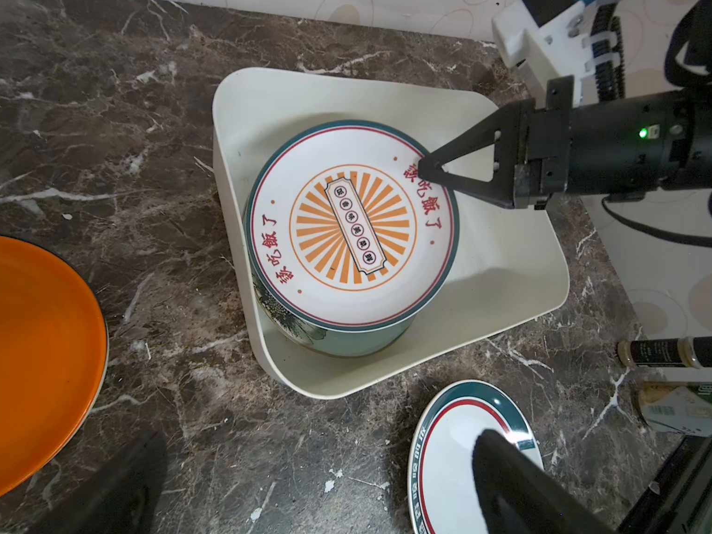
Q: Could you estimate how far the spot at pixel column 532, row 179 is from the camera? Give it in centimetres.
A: Estimated at 22.1 centimeters.
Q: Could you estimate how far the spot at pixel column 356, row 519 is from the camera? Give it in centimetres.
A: Estimated at 27.2 centimeters.
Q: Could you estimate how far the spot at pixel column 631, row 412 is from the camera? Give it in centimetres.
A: Estimated at 50.9 centimeters.
